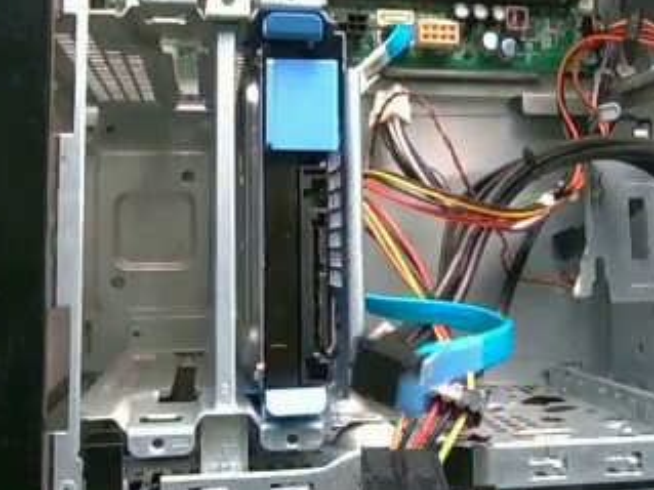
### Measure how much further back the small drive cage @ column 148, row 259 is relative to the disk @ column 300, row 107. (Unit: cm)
14.7

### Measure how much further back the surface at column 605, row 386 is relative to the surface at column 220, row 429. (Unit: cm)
10.2

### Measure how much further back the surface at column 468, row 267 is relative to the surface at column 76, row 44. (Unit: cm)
12.8

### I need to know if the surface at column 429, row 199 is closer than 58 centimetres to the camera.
yes

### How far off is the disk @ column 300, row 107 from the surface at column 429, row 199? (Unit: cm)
10.9

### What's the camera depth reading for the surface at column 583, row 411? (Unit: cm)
32.9

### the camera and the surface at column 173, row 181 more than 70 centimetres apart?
no

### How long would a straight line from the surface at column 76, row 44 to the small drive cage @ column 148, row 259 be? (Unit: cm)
17.7

